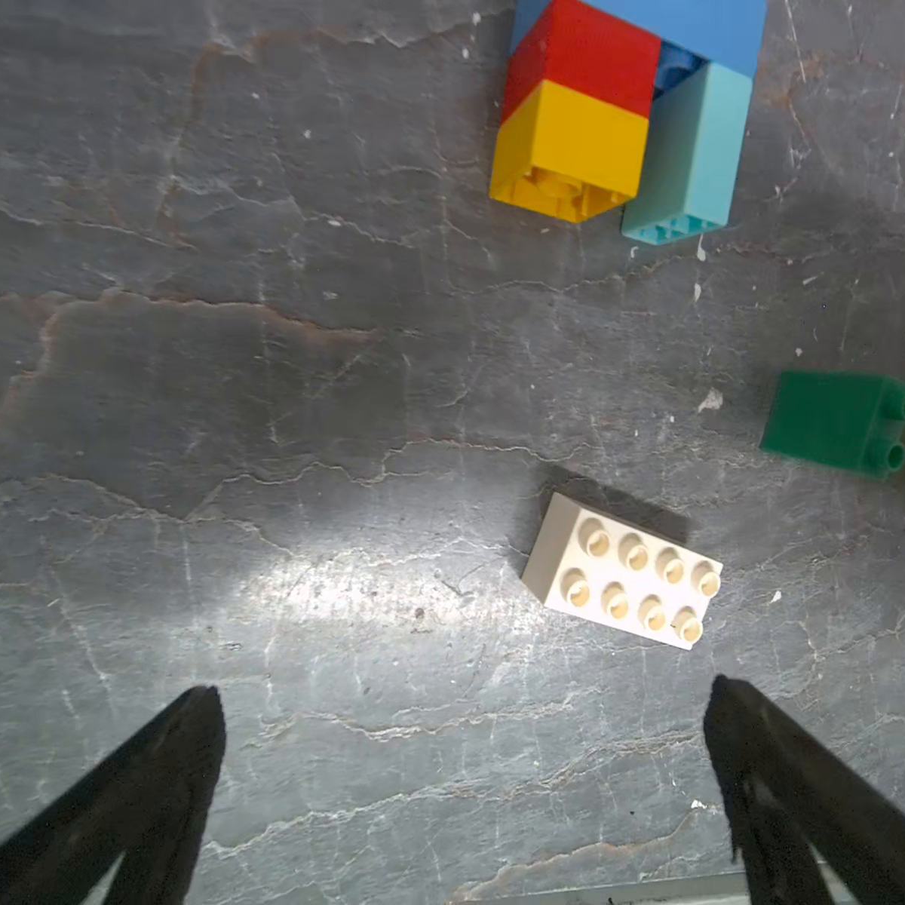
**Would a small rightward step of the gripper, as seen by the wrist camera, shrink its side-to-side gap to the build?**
yes

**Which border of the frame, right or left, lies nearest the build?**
right

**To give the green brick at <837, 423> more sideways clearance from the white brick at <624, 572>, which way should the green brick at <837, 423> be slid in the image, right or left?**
right

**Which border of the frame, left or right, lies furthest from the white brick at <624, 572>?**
left

